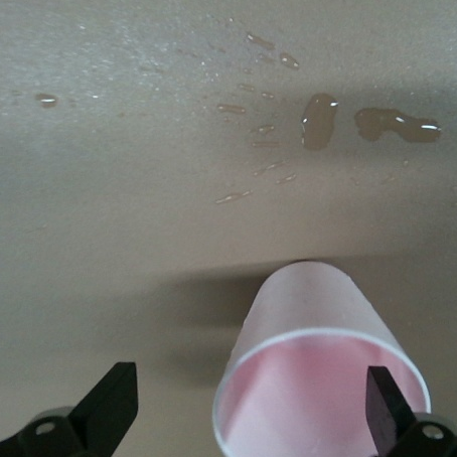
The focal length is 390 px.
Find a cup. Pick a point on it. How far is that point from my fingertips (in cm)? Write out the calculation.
Where the fingertips would meet: at (252, 387), depth ~ 16.4 cm
Cup: at (290, 396), depth ~ 19.0 cm
Ahead = object depth - fingertip depth = 19.0 - 16.4 = 2.6 cm
Right of the fingertips ~ 1.7 cm
Down from the fingertips ~ 1.4 cm
Straight-line distance = sqrt(ahead**2 + right**2 + down**2) = sqrt(2.6**2 + 1.7**2 + 1.4**2) = 3.4 cm
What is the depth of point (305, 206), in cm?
20.1
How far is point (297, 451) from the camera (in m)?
0.163
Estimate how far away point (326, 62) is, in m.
0.178
